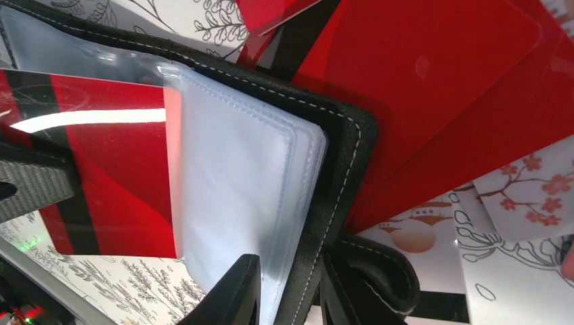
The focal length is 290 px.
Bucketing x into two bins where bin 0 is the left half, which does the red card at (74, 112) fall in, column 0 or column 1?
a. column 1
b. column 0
b. column 0
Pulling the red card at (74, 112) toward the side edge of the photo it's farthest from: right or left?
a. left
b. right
b. right
